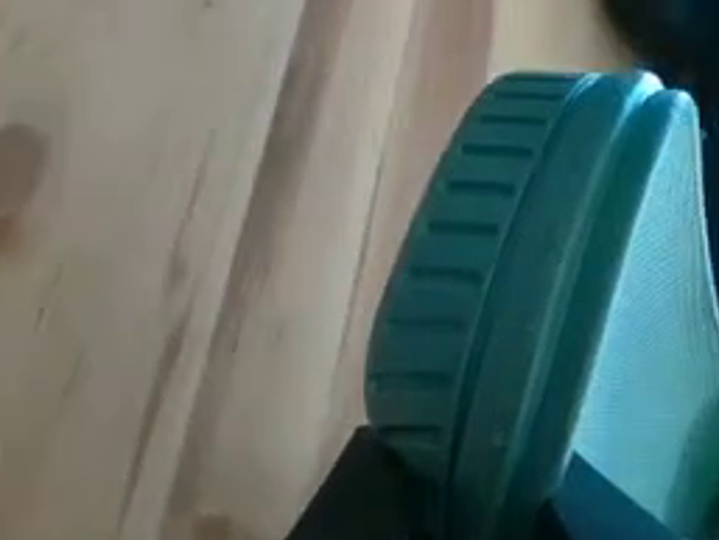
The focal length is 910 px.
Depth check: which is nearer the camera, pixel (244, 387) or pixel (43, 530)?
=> pixel (43, 530)
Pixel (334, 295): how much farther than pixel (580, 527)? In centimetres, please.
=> about 20.2 cm
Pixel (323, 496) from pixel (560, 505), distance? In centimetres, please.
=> about 2.3 cm
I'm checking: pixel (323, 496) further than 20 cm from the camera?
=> no
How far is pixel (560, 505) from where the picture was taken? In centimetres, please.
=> about 8.4 cm
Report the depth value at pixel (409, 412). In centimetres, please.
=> about 9.4 cm
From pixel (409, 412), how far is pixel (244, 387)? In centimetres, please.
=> about 16.2 cm
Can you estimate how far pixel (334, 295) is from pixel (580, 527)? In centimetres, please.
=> about 20.5 cm
